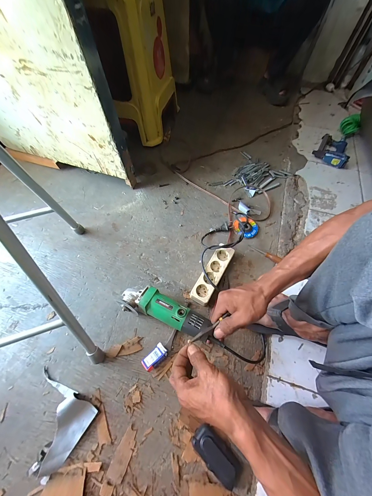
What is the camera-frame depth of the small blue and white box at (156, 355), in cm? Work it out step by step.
Edges: (165, 347), (144, 368)
Actual span parallel to the image plane ≈ 7.6 cm
Apparent span = √((165 - 144)² + (368 - 347)²) = 30 px
Focal length ≈ 200 px
Depth = focal length · actual span / apparent span = 200 · 7.6 / 30 = 50.7 cm
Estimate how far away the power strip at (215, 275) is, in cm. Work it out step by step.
Edges: (227, 248), (197, 303)
Actual span parallel to the image plane ≈ 19.6 cm
Apparent span = √((227 - 197)² + (303 - 248)²) = 63 px
Depth = focal length · actual span / apparent span = 200 · 19.6 / 63 = 62.2 cm
